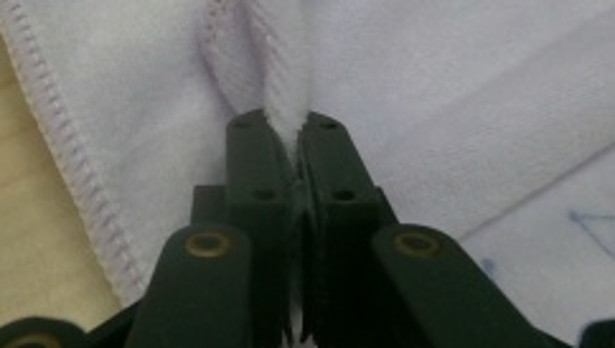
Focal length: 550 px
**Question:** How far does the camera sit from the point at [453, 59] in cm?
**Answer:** ~15.5 centimetres

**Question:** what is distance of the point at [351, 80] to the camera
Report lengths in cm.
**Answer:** ~13.7 centimetres

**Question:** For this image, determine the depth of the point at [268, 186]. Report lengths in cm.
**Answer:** ~8.2 centimetres

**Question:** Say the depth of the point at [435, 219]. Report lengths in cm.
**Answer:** ~12.9 centimetres

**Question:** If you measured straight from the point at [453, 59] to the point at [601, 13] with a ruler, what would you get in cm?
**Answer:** ~6.4 centimetres

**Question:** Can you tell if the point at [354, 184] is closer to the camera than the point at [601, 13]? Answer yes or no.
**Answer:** Yes

